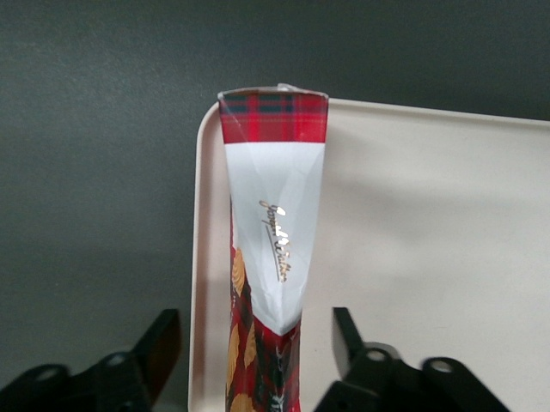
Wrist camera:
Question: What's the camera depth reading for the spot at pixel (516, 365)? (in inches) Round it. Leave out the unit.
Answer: 11

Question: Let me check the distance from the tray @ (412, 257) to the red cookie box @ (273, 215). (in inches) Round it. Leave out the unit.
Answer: 7

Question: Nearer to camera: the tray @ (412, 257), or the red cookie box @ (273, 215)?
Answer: red cookie box

